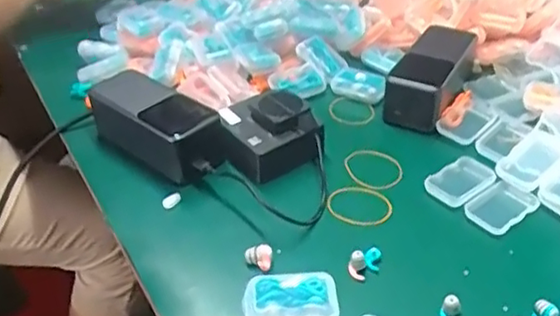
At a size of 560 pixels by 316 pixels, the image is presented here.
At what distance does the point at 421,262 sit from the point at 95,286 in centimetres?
60.8

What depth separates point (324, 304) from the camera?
14.21 inches

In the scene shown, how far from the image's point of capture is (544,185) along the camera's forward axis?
0.47 metres

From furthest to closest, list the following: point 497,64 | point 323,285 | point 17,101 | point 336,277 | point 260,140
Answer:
point 17,101 > point 497,64 > point 260,140 > point 336,277 > point 323,285

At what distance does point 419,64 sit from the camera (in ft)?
1.84

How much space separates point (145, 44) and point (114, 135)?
4.70 inches

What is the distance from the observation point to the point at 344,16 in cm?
67.1

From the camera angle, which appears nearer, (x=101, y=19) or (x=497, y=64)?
(x=497, y=64)

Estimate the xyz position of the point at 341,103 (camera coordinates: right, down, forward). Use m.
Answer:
(0.061, -0.053, 0.585)

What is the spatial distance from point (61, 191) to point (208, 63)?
35.0cm

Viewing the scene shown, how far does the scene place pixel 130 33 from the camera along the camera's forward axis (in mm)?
605

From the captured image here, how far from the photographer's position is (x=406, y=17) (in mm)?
674

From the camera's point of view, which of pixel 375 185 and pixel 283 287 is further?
pixel 375 185

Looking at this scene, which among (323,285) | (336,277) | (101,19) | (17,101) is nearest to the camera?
(323,285)

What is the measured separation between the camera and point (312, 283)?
370 millimetres

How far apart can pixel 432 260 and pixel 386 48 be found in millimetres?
299

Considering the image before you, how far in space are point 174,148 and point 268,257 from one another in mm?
125

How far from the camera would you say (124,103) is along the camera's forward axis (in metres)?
0.54

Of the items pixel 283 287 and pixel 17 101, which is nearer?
pixel 283 287

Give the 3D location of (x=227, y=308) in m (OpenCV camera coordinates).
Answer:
(-0.034, 0.098, 0.393)

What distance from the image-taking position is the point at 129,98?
53.6cm

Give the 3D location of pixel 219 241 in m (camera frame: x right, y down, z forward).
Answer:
(-0.044, 0.061, 0.444)

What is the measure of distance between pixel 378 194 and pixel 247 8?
28.6cm
